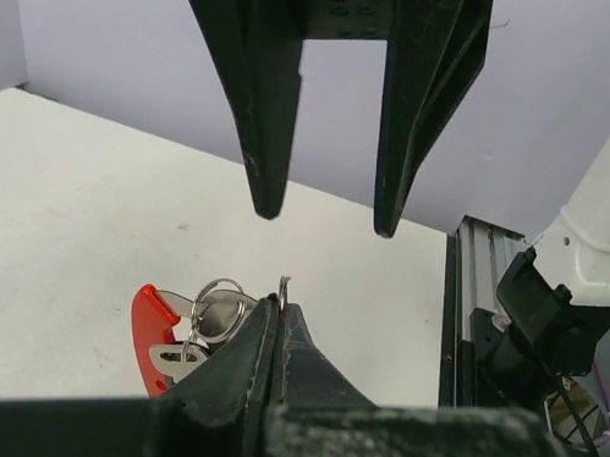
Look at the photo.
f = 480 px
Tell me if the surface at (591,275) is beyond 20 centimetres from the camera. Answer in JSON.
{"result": true}
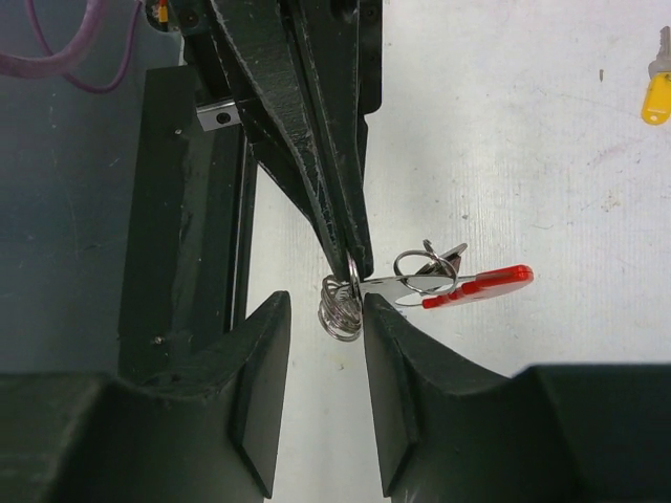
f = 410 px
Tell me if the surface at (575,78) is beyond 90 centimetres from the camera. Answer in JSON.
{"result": false}
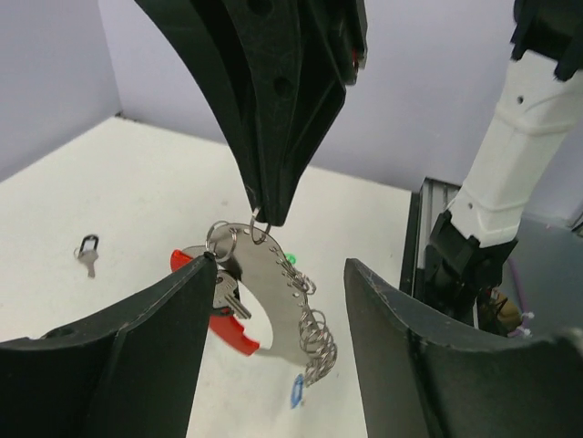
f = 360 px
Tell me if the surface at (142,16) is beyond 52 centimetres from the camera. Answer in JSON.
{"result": true}
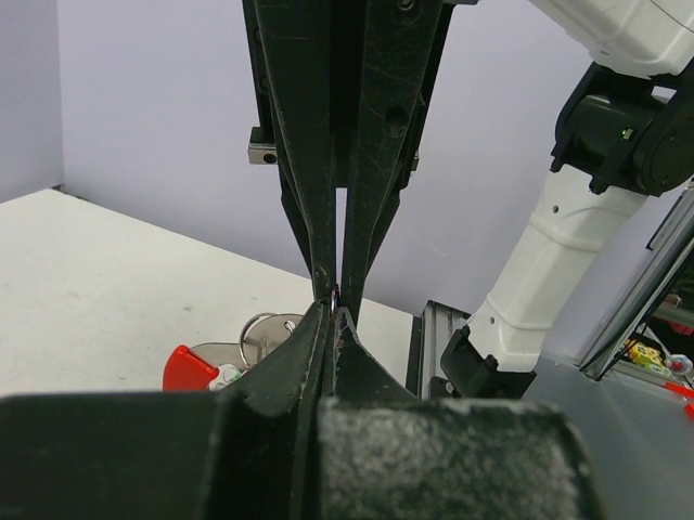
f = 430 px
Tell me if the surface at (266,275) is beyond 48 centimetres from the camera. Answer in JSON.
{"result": true}
